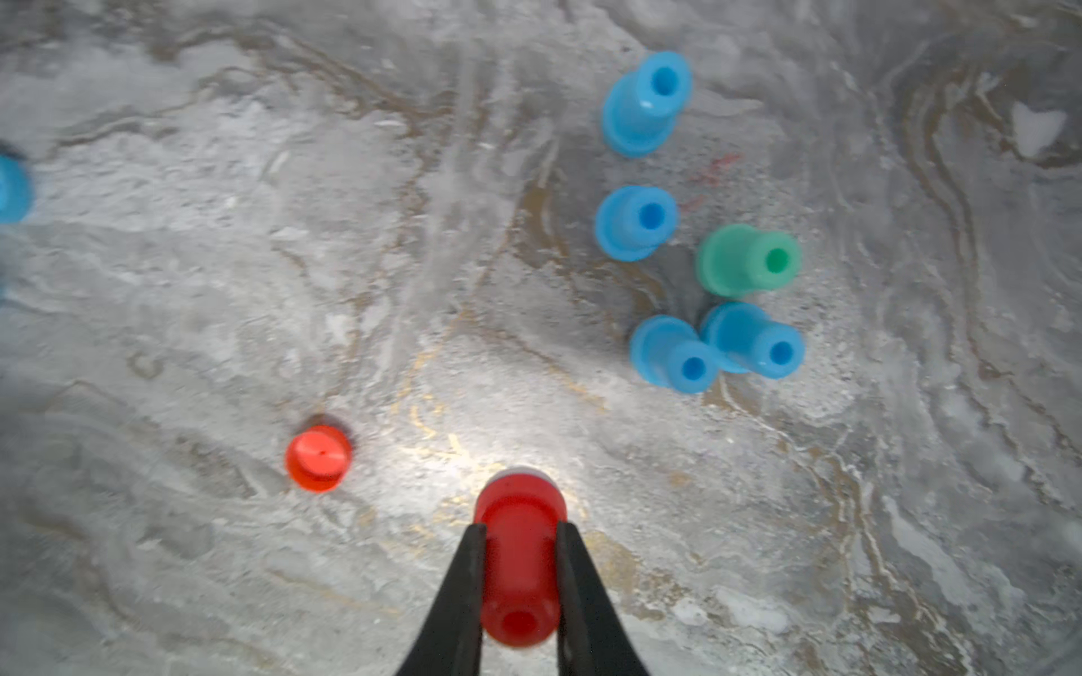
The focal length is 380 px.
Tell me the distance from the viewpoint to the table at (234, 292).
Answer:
15.9 cm
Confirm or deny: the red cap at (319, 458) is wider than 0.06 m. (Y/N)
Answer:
N
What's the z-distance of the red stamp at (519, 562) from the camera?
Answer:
8.0 cm
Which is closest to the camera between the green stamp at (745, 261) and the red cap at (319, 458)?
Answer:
the green stamp
